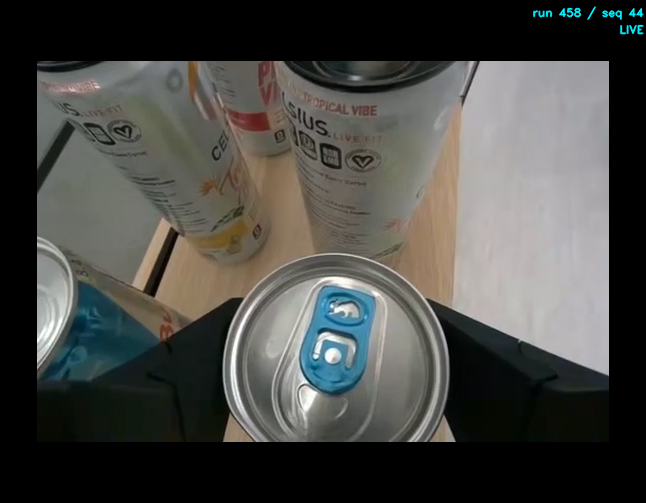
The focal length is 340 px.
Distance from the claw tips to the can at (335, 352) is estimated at 3.2 cm.
